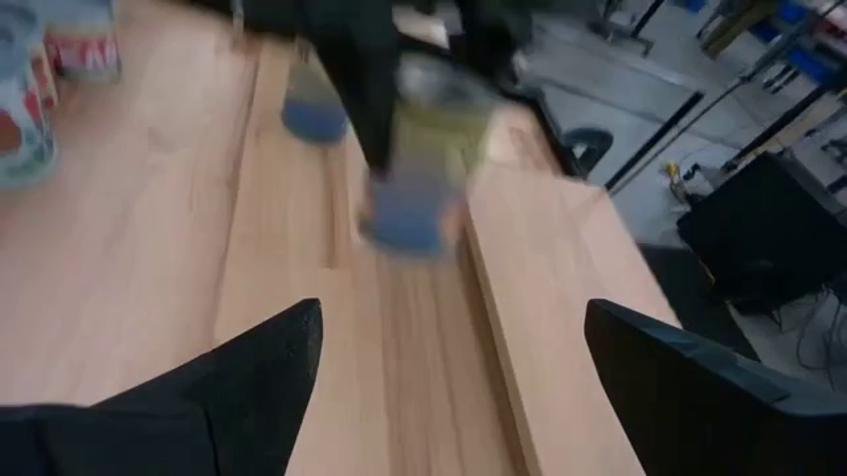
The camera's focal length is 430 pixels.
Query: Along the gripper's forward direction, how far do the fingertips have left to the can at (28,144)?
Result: Around 18.1 centimetres
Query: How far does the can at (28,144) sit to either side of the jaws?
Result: Left by 26.2 centimetres
